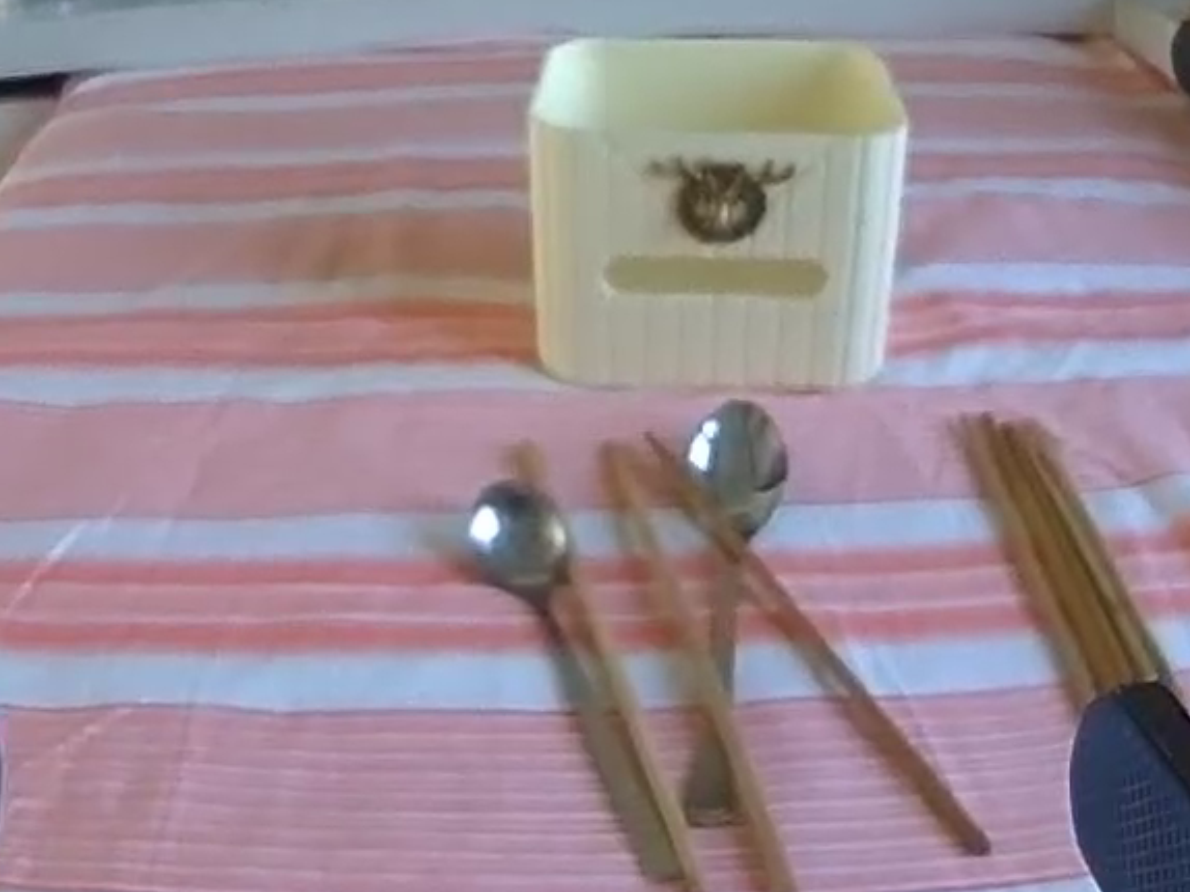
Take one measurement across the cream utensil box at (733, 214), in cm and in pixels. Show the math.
Actual span ≈ 15.6 cm
Endpoints: (533, 214), (898, 214)
Span in the image = 898 - 533 = 365 px
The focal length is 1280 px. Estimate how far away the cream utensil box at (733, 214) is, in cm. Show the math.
Depth = focal length * actual span / span in the image = 1280 * 15.6 / 365 = 54.7 cm
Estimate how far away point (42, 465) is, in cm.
53.4
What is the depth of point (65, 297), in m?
0.665
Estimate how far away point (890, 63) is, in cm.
94.7
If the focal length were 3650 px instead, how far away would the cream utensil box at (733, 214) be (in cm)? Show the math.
Depth = focal length * actual span / span in the image = 3650 * 15.6 / 365 = 156.0 cm
